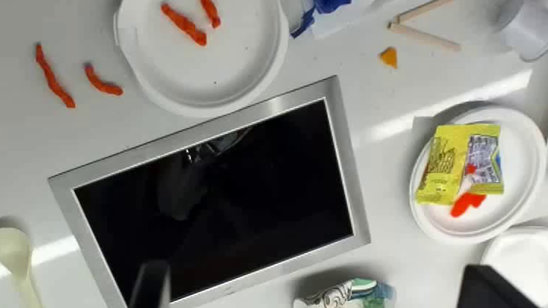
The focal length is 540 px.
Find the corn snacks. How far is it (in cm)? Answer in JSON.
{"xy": [184, 23], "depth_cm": 45.9}
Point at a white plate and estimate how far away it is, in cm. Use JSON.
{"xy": [243, 67], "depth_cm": 48.6}
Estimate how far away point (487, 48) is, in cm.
51.4
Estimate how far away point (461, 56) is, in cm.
51.4
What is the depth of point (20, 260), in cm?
51.2
